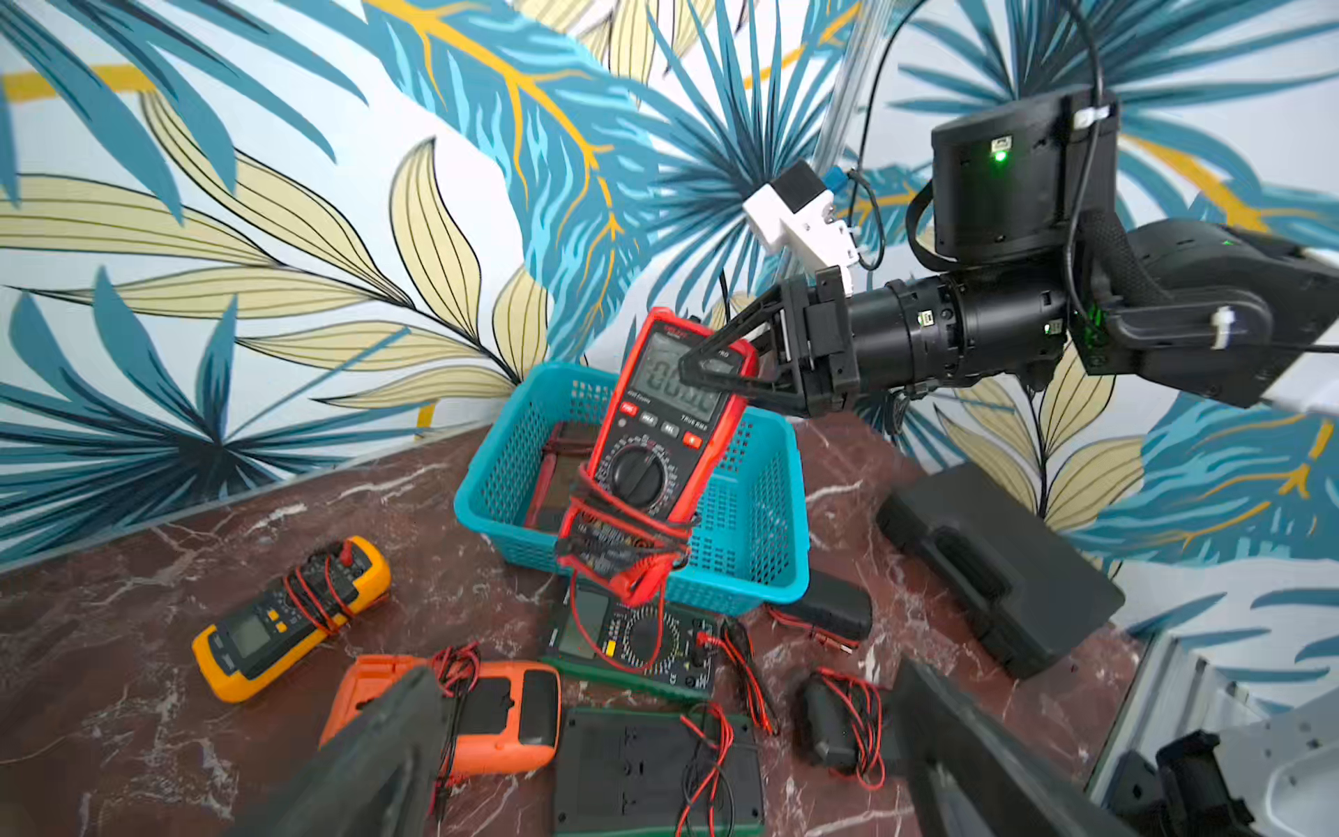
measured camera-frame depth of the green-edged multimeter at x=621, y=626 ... 47 centimetres.
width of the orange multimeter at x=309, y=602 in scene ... 7 centimetres.
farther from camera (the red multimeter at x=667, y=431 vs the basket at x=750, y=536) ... The basket.
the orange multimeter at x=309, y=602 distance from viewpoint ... 42 centimetres.
